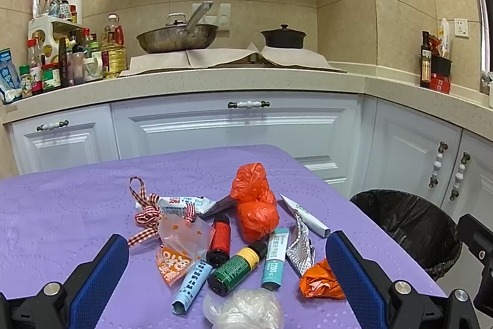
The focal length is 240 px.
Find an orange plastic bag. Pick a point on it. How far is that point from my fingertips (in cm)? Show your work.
Where the fingertips would meet: pixel (225, 232), depth ≈ 13.1 cm
Orange plastic bag: pixel (259, 218), depth ≈ 24.9 cm
Forward = object depth − fingertip depth = 24.9 − 13.1 = 11.8 cm
Right of the fingertips ≈ 3.4 cm
Down from the fingertips ≈ 1.7 cm
Total distance = √(forward² + right² + down²) = √(11.8² + 3.4² + 1.7²) = 12.4 cm
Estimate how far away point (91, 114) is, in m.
0.610
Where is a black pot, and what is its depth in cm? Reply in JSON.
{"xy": [281, 38], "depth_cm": 84.6}
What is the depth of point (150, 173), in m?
0.440
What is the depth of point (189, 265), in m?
0.211
